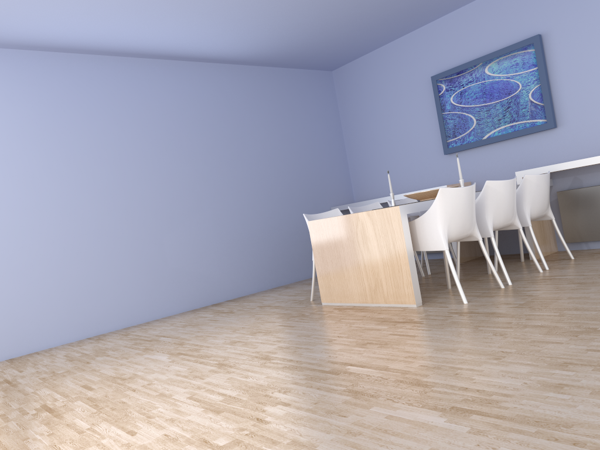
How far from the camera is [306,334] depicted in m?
3.36

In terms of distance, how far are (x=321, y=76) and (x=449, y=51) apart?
1878 mm

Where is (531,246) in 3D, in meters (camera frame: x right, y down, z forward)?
(2.17, 0.20, 4.88)

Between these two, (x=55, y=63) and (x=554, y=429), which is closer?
(x=554, y=429)

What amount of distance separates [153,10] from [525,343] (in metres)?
3.83

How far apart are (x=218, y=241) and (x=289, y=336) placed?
2594mm

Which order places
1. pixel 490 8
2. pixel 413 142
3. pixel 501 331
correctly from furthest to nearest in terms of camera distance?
pixel 413 142 > pixel 490 8 > pixel 501 331

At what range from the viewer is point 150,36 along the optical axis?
4.92 metres

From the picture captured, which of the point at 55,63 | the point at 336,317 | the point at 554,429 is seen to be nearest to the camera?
the point at 554,429

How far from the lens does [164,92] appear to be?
556 centimetres

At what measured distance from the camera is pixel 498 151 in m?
5.48

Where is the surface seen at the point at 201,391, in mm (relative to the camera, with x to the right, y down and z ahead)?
(-479, 806, 2522)

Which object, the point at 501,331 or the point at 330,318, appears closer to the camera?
the point at 501,331

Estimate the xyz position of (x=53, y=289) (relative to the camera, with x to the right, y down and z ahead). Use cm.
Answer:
(-222, 58, 467)

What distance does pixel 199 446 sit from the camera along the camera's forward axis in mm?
1852

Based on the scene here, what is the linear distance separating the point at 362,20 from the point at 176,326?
3.63 meters

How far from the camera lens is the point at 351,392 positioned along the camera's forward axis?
7.03ft

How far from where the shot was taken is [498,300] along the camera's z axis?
11.1 feet

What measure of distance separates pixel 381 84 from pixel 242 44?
6.35 ft

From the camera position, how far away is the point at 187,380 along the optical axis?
2.76 metres

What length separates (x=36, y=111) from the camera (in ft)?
15.6

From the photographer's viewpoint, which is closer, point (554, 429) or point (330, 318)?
point (554, 429)

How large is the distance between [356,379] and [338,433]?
54cm
